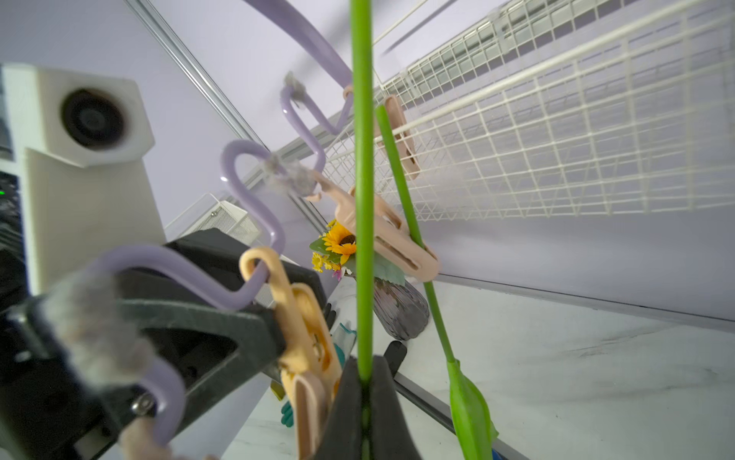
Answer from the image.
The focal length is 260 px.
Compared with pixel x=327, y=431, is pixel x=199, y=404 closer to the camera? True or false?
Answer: false
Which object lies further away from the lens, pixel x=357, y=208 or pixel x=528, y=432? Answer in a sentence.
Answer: Ranking pixel x=357, y=208 and pixel x=528, y=432 by depth, the farther comes out as pixel x=528, y=432.
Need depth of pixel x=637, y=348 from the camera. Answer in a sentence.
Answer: The range from the camera to pixel x=637, y=348 is 32.3 cm.
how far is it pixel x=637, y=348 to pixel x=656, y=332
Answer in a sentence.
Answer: Pixel x=637, y=348 and pixel x=656, y=332 sit about 3.0 cm from each other.
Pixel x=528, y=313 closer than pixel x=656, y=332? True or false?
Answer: false
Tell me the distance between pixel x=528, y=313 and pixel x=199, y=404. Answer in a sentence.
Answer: The straight-line distance between pixel x=528, y=313 and pixel x=199, y=404 is 48.0 cm.
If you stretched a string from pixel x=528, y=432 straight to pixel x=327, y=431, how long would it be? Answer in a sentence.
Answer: From pixel x=528, y=432 to pixel x=327, y=431 it is 39.6 cm.
